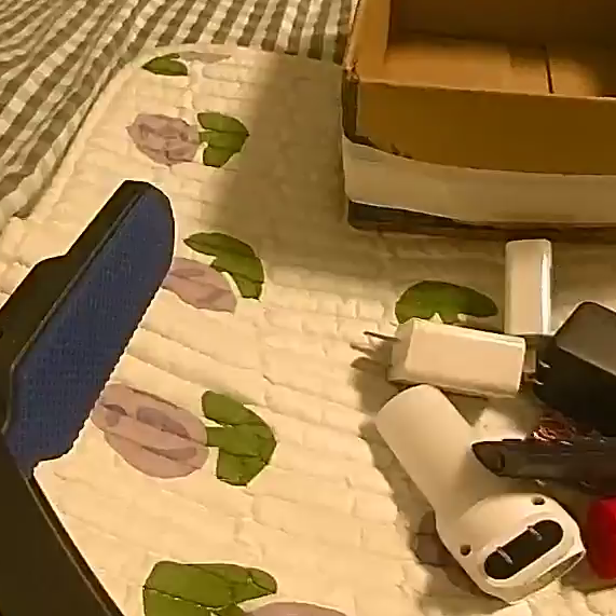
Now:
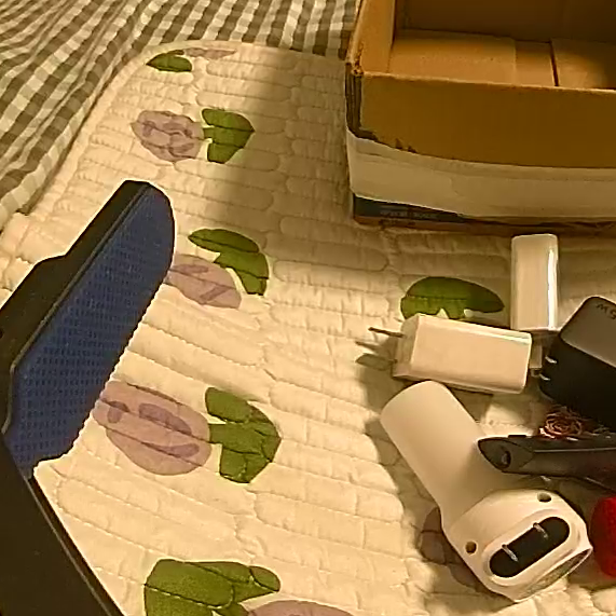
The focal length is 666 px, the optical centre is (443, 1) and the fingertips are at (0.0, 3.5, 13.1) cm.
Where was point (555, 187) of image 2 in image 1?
[549, 192]
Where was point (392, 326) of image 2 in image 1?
[387, 330]
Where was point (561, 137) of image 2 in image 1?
[555, 143]
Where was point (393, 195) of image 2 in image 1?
[389, 200]
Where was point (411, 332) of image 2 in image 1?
[406, 337]
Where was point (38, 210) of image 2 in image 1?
[35, 214]
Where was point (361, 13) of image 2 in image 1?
[357, 18]
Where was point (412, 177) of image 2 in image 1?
[408, 182]
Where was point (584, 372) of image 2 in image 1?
[577, 377]
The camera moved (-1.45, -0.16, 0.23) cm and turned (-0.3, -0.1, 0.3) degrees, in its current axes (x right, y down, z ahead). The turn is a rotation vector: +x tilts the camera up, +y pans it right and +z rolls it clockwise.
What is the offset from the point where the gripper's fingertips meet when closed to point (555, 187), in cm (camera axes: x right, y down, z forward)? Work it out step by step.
Match in image 1: (549, 192)
Lens distortion: small
Without the rotation = (549, 192) rotated by (0.3, 0.1, -0.3) degrees = (551, 188)
Parallax in x = 551 - 555 = -4 px, too small to triangulate
Depth by eye ≈ 31.6 cm
Right of the camera ≈ 5.5 cm
Down from the camera ≈ 9.1 cm
From the fingertips = (right, down, depth) - fingertips = (5.5, 9.1, 31.6) - (0.0, 3.5, 13.1) = (5.5, 5.6, 18.5) cm
Is that point where the fingertips would close? no
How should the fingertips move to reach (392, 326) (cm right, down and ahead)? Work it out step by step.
Match in image 1: (387, 330)
Lens distortion: too large to triangulate
Depth by eye ≈ 29.3 cm
Right of the camera ≈ -2.5 cm
Down from the camera ≈ 15.6 cm
From the fingertips = (right, down, depth) - fingertips = (-2.5, 15.6, 29.3) - (0.0, 3.5, 13.1) = (-2.5, 12.1, 16.2) cm
Is that point where the fingertips would close? no
